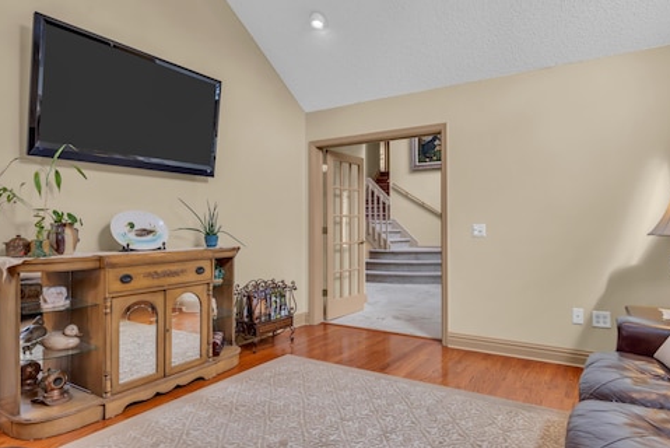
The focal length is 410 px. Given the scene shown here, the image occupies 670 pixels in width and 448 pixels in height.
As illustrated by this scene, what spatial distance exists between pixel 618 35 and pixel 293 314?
3557 millimetres

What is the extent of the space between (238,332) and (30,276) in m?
1.62

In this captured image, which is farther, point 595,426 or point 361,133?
point 361,133

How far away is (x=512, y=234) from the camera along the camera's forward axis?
3.33 m

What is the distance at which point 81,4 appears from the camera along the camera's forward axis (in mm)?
2769

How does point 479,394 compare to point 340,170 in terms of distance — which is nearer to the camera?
point 479,394

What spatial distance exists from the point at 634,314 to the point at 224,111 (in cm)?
347

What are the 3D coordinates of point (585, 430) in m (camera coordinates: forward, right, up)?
(1.27, 0.82, -0.67)

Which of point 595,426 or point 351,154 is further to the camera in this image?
point 351,154

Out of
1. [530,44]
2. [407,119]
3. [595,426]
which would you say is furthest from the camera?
[407,119]

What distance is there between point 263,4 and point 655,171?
11.1 feet

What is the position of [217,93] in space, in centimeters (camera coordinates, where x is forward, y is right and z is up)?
(343, -95, 108)

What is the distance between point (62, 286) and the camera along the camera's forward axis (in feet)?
8.51

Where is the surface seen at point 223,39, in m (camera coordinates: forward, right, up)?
(3.68, -0.97, 1.63)

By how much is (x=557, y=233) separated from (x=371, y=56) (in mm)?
2219

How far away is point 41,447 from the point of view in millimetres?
2150

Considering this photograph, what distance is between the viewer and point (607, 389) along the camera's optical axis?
157 cm

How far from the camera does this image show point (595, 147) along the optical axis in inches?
117

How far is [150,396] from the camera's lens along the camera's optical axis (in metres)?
2.64

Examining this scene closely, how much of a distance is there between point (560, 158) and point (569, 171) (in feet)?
0.41

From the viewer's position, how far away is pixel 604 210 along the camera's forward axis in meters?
2.93

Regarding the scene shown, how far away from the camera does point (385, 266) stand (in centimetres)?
763

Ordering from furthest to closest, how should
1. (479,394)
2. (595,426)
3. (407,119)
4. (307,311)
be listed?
(307,311)
(407,119)
(479,394)
(595,426)
